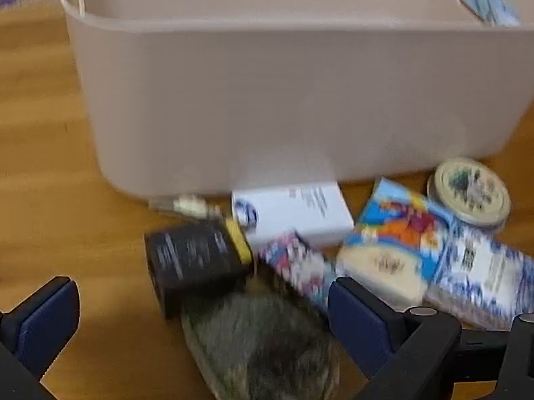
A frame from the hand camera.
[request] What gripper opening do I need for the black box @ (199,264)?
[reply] about 4.0 centimetres
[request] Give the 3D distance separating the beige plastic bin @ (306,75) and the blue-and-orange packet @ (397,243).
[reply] about 9.8 centimetres
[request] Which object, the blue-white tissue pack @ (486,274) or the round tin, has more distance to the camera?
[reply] the round tin
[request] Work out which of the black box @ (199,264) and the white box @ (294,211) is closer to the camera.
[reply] the black box
